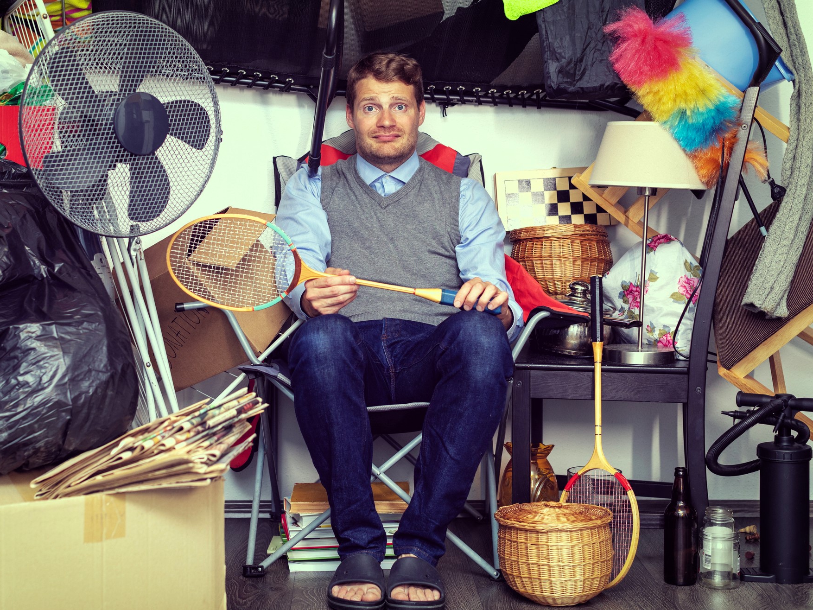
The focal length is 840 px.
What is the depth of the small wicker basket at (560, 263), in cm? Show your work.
Edge pixels: (511, 255), (612, 255)
Physical span ~ 29.9 cm
Span in pixels = 612 - 511 = 101 px
Depth = focal length * physical span / span in pixels = 840 * 29.9 / 101 = 248.7 cm
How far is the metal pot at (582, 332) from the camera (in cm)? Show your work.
Edge pixels: (588, 283), (539, 348)
Physical span ~ 21.6 cm
Span in pixels = sqrt((588 - 539)**2 + (348 - 283)**2) = 81 px
Depth = focal length * physical span / span in pixels = 840 * 21.6 / 81 = 224.0 cm
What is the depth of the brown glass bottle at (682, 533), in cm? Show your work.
Edge pixels: (681, 466), (680, 585)
Physical span ~ 27.8 cm
Span in pixels = sqrt((681 - 680)**2 + (585 - 466)**2) = 119 px
Depth = focal length * physical span / span in pixels = 840 * 27.8 / 119 = 196.2 cm
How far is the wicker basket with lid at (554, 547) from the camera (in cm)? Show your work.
Edge pixels: (498, 553), (613, 553)
Physical span ~ 24.7 cm
Span in pixels = 613 - 498 = 115 px
Depth = focal length * physical span / span in pixels = 840 * 24.7 / 115 = 180.4 cm
